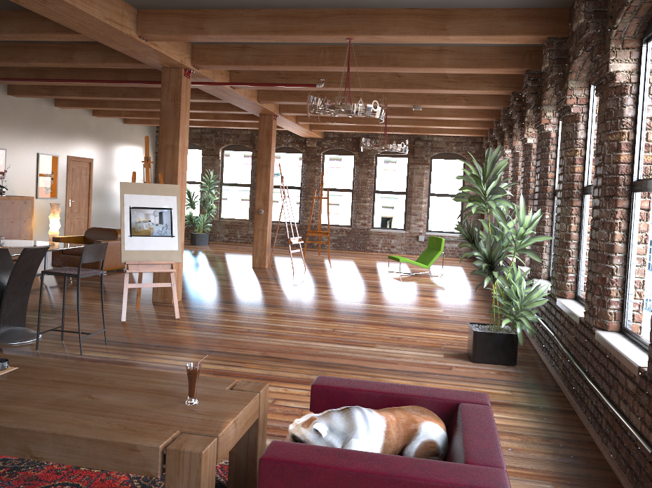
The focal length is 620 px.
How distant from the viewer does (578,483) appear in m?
3.51

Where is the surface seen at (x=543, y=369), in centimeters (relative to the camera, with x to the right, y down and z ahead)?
(205, 118, 590)

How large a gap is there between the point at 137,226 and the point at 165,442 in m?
5.13

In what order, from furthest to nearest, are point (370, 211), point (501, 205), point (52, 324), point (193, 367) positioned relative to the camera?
point (370, 211) > point (52, 324) > point (501, 205) > point (193, 367)

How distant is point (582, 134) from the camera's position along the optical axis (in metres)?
5.63

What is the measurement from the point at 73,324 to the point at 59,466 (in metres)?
3.64

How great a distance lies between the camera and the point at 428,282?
1168cm

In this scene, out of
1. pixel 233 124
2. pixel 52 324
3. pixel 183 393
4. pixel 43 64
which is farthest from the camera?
pixel 233 124

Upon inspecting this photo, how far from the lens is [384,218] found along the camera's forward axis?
17.0 m

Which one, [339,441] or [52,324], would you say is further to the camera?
[52,324]

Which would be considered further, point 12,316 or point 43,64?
point 43,64

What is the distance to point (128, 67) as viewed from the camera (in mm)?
8329

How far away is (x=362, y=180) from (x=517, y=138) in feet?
23.7

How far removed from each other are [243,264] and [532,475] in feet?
32.6

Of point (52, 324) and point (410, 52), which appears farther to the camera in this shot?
point (410, 52)

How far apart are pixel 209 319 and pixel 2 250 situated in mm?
2342

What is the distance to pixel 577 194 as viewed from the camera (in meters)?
5.68

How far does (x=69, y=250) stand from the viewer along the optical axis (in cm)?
1069

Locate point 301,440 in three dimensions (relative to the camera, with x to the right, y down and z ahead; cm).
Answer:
(-10, 80, 257)

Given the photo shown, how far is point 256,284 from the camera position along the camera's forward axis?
1029 cm

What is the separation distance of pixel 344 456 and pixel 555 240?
441 cm

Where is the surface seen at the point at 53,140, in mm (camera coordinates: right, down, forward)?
(-5828, -2221, 13203)

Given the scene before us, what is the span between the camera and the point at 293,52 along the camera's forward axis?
25.2 feet
